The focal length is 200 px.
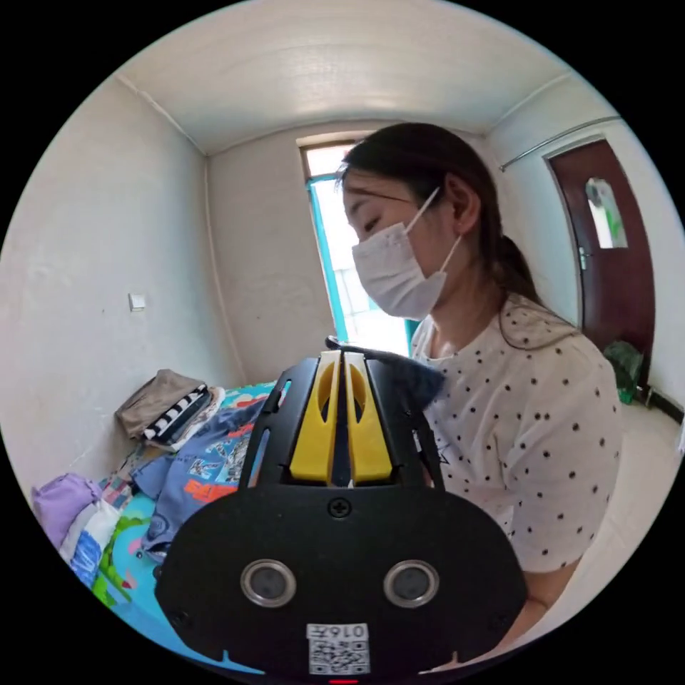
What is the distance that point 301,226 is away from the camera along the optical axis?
5.765 ft

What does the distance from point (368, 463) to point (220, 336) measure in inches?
83.76

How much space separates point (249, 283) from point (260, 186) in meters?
1.073

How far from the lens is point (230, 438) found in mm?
649

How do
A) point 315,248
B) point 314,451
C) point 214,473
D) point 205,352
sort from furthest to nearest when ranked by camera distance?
point 315,248
point 205,352
point 214,473
point 314,451

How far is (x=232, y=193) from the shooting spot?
1.571 m

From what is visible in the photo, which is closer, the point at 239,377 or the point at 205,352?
the point at 205,352

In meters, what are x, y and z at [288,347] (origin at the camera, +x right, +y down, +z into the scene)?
(-0.597, 0.001, 2.039)

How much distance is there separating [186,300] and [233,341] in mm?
760

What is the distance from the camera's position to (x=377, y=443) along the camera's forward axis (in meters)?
0.070

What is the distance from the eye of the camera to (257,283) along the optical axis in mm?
1868

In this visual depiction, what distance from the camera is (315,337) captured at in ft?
6.676

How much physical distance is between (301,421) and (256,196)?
2404 millimetres

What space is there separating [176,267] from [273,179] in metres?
1.338

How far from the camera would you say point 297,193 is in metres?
1.659

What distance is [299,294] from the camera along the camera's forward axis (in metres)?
1.928

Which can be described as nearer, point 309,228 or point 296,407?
point 296,407

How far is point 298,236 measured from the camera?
1.783 meters

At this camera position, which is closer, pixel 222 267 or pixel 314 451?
pixel 314 451

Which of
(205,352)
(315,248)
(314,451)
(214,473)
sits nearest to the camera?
(314,451)

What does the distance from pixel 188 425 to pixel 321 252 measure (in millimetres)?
1803

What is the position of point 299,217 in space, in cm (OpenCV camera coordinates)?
(-46.5, -129.9, 173.0)

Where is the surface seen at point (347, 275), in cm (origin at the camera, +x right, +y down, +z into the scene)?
(1.2, -75.3, 200.6)
